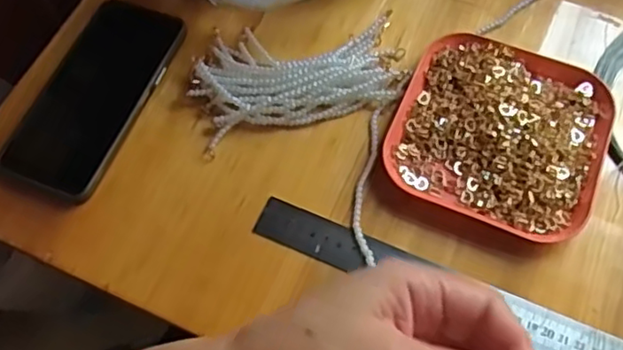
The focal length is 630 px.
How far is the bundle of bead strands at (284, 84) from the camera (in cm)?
48.0
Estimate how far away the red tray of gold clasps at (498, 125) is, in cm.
45.1
